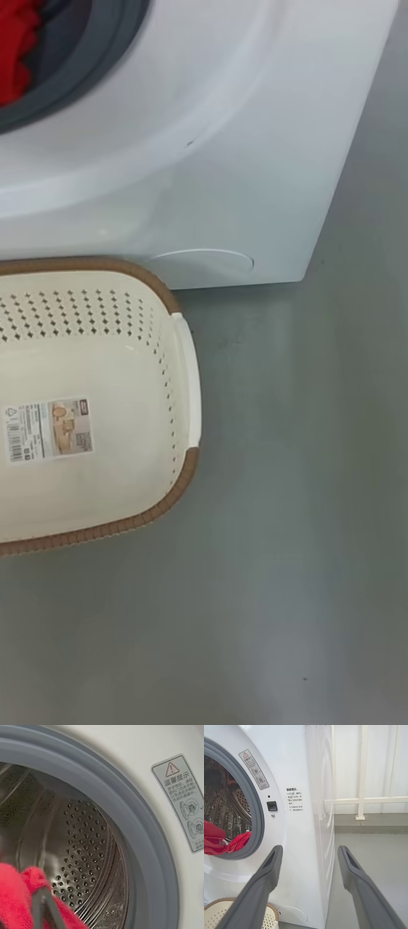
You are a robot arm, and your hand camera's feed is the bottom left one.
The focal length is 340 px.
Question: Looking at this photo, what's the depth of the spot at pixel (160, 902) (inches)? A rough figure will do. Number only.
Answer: 12

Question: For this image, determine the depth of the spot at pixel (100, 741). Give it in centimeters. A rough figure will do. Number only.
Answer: 26

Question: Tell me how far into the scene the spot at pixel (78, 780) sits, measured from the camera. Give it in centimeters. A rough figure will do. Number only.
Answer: 26

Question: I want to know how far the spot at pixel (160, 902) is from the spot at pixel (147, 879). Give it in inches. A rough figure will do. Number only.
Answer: 1

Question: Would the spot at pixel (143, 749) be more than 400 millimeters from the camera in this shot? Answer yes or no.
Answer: no

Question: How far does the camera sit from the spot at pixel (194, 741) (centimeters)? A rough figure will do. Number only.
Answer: 28

